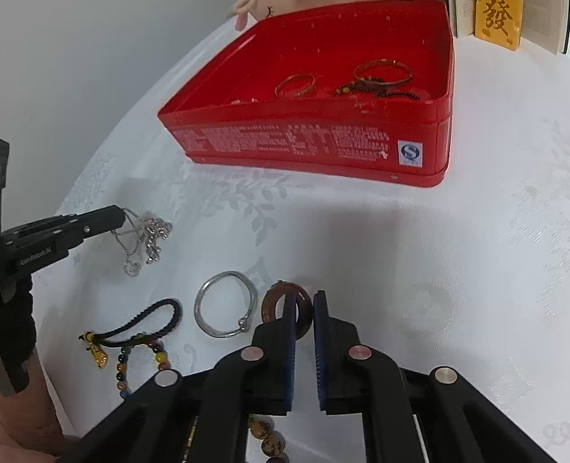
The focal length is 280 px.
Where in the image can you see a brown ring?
(270,303)

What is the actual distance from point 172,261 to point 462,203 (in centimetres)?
22.0

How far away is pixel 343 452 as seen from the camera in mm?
105

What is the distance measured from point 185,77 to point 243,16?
0.168m

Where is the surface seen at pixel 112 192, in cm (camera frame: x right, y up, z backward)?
(-24.5, 5.4, -33.7)

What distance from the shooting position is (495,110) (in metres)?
0.173

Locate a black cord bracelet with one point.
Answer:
(141, 323)

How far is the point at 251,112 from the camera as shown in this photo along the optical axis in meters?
0.174

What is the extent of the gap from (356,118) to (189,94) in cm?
20.1

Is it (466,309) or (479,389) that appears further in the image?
(466,309)

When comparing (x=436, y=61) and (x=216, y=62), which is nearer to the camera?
(x=436, y=61)

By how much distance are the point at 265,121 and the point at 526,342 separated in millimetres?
208

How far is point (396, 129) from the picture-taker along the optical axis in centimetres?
13.7

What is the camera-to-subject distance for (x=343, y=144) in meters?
0.167

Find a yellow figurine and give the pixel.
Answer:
(498, 14)

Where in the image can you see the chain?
(141, 241)

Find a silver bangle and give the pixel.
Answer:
(225, 311)

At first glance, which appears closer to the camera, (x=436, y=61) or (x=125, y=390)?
(x=125, y=390)

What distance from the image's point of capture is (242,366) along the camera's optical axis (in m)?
0.073

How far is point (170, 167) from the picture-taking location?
29.5 centimetres

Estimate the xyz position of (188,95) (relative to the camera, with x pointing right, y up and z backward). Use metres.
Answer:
(-0.104, 0.143, -0.257)

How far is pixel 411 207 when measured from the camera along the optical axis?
162 millimetres
